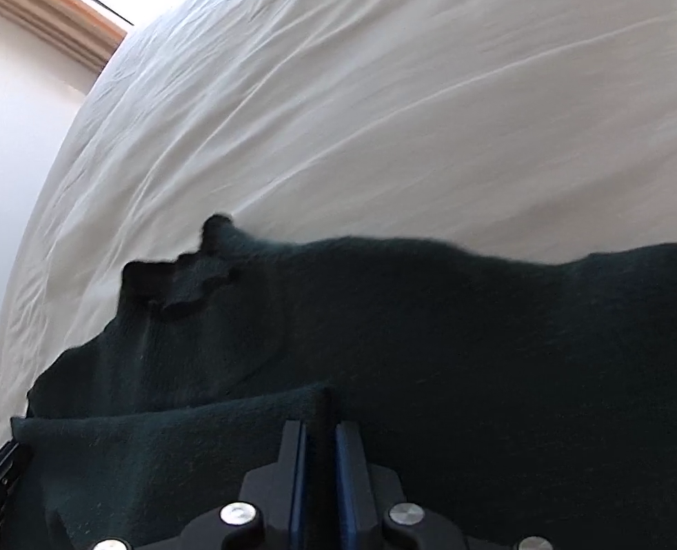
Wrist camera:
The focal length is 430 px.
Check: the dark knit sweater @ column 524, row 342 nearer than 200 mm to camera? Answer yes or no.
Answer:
yes
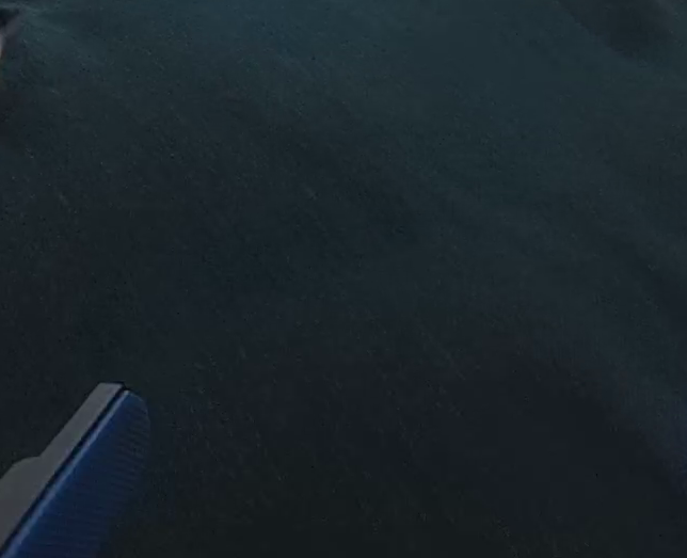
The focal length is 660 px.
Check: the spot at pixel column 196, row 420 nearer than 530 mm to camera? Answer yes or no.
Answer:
yes
